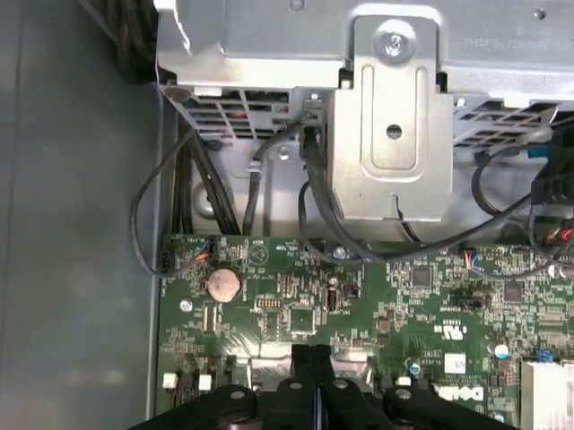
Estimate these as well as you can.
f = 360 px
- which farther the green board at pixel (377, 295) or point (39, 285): green board at pixel (377, 295)
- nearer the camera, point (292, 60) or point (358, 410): point (358, 410)
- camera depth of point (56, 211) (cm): 11.7
